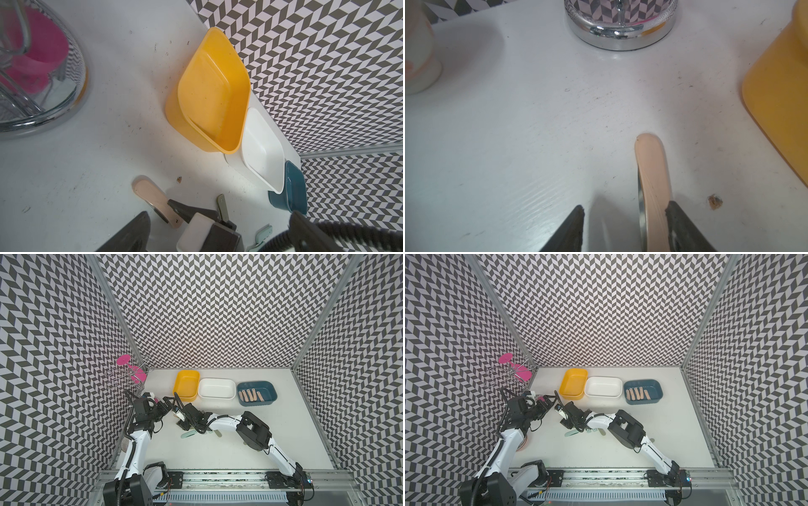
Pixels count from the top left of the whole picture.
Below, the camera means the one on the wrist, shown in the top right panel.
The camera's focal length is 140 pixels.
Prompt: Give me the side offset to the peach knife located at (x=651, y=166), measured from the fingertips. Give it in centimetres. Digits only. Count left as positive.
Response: -2.7

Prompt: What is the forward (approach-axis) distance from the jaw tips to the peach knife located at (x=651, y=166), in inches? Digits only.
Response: 1.1

